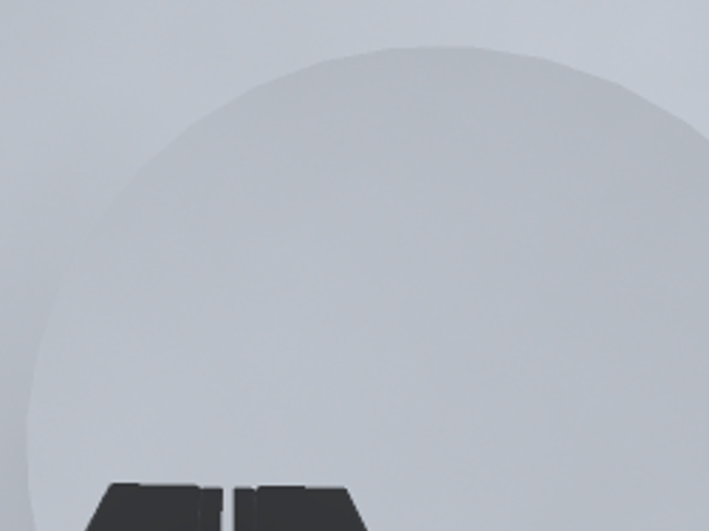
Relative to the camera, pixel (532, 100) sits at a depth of 22.8cm.
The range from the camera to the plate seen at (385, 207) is 23.1cm.
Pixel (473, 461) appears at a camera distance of 23.2cm.
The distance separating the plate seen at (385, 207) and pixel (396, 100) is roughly 1.9cm.
